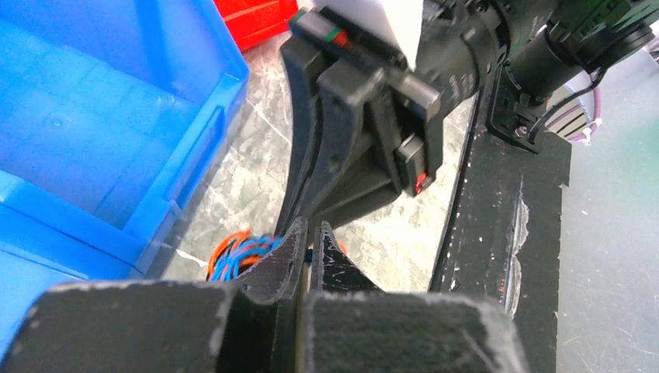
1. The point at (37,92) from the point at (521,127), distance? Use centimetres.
45.0cm
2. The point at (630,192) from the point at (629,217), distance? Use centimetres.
3.8cm
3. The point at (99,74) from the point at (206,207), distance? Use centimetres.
13.9cm
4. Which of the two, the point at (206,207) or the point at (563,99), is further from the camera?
the point at (563,99)
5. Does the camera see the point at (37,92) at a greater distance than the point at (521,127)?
no
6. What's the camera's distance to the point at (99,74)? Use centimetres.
26.6cm
